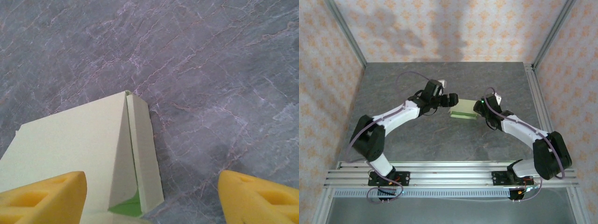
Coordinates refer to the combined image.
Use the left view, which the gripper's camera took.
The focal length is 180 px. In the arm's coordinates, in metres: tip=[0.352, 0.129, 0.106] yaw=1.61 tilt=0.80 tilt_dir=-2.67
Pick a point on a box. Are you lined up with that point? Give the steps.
Box: pixel (74, 144)
Going straight down, the gripper lands at: (188, 169)
Gap right in the picture ≈ -0.081 m
Gap up in the picture ≈ 0.021 m
Picture right, in the arm's axes = (cos(yaw), sin(yaw)) = (cos(1.61), sin(1.61)) = (-0.039, 0.999)
Picture up, in the arm's axes = (-sin(yaw), cos(yaw)) = (-0.999, -0.039)
Move = gap right · picture right + gap up · picture up = -0.081 · (-0.039, 0.999) + 0.021 · (-0.999, -0.039) = (-0.018, -0.082) m
New position = tip + move = (0.352, 0.129) + (-0.018, -0.082) = (0.334, 0.047) m
Distance to move = √((-0.018)² + (-0.082)²) = 0.084 m
Lined up (within 0.02 m)? 0.084 ≥ 0.02, so no
